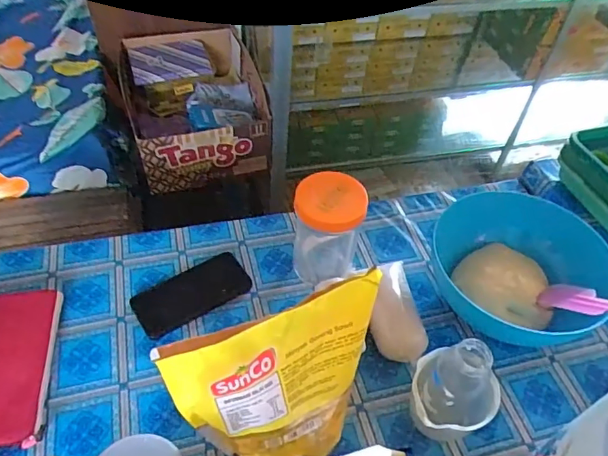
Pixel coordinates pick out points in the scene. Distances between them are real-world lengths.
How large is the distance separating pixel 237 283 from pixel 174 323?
0.350ft

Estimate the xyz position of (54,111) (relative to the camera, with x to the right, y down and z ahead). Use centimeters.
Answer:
(-59.4, -27.8, 116.9)

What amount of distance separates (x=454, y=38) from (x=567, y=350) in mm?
994

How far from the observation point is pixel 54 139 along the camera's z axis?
3.643ft

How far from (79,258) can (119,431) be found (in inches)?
10.66

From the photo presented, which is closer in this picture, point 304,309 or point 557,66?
point 304,309

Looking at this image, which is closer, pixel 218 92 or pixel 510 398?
pixel 510 398

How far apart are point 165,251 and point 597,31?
1.21 meters

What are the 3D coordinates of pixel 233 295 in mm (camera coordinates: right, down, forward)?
(-103, 99, 716)

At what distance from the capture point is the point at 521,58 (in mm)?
1310

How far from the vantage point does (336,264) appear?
0.74 m

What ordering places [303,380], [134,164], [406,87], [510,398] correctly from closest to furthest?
[303,380], [510,398], [134,164], [406,87]

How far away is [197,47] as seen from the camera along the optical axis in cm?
134.1

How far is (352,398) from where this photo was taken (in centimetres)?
62.7

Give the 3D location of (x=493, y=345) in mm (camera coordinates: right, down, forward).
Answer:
(265, 165, 687)

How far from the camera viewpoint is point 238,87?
1.34 m

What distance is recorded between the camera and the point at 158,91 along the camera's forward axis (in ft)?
4.15

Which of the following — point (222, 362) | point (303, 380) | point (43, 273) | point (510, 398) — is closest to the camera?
point (222, 362)

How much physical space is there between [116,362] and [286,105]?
2.259 ft

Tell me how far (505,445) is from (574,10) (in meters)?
1.06

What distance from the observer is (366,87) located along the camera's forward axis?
146.1 centimetres

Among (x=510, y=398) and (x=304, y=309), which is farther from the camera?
(x=510, y=398)

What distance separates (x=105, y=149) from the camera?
117.7 cm
